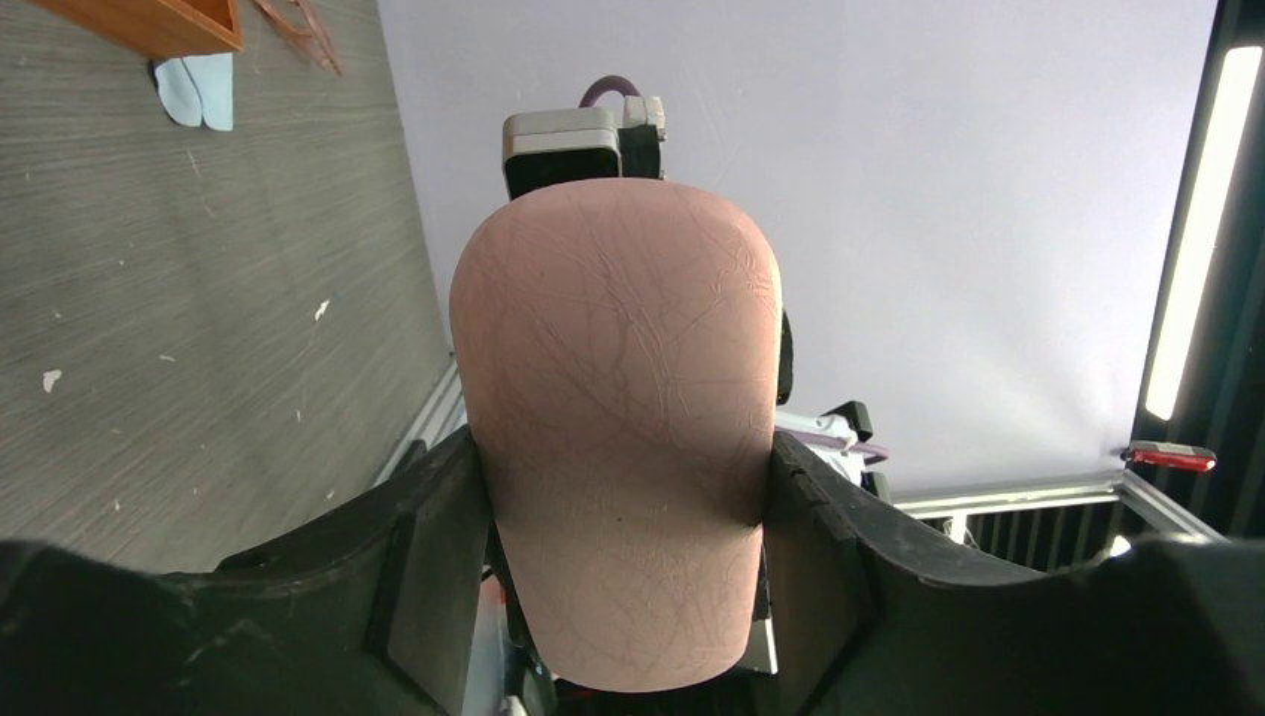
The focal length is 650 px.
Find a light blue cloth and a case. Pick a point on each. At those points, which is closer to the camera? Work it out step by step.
Light blue cloth: at (199, 90), depth: about 35.4 cm
Case: at (619, 448), depth: about 11.9 cm
Compare the depths: 11.9 < 35.4
Answer: case
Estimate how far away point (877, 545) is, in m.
0.078
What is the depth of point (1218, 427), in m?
2.101
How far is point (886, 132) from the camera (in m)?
0.743
